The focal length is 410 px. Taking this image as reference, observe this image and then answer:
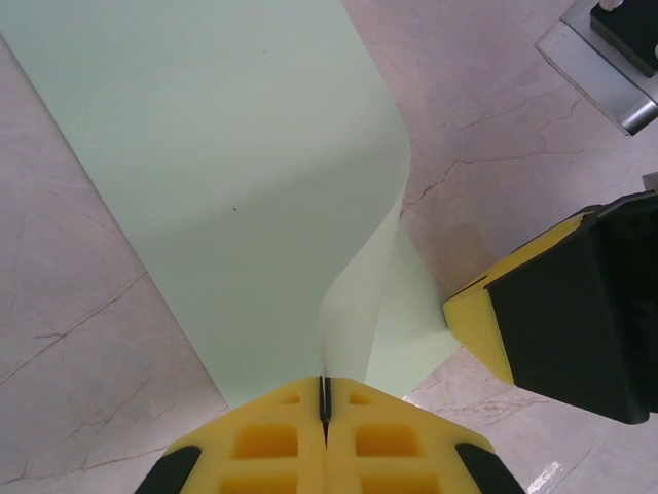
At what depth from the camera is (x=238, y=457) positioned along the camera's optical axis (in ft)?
0.214

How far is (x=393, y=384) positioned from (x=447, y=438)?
10.1cm

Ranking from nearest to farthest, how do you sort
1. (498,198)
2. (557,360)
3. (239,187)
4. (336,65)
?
(557,360)
(239,187)
(336,65)
(498,198)

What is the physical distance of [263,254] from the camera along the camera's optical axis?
0.484ft

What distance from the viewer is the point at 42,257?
12.2 cm

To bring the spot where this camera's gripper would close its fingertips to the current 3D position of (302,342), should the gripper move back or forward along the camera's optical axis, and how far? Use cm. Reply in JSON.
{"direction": "forward", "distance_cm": 5.6}

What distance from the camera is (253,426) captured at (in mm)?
69

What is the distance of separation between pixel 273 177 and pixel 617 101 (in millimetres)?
110

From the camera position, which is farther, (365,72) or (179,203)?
(365,72)

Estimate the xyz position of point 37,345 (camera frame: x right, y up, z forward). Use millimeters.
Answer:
(-85, -29, 118)

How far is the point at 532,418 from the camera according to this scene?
0.606 feet

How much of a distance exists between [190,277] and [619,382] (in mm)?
135

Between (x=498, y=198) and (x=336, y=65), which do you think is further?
(x=498, y=198)

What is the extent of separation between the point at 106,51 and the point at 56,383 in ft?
0.356

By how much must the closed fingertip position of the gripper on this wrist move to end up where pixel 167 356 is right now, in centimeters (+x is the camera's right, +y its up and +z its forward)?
(-5.2, 0.0, 3.8)

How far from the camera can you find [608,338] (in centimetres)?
11.4

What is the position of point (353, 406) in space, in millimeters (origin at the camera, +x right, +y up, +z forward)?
(6, -29, 75)

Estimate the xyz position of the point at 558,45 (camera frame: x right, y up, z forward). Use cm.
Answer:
(6.9, 5.9, 11.6)

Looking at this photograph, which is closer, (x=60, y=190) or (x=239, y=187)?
(x=60, y=190)

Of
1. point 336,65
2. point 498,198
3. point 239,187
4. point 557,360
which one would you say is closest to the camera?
point 557,360

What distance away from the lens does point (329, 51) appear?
0.169 metres

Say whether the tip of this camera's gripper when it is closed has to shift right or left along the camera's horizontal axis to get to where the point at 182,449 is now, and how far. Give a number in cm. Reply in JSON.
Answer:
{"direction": "left", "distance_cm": 2.2}

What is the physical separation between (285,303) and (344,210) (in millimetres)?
44

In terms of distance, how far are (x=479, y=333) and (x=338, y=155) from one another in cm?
8.7

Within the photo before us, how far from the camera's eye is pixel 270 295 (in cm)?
14.7

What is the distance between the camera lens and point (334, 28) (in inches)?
6.76

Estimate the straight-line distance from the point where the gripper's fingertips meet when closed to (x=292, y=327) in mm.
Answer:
57
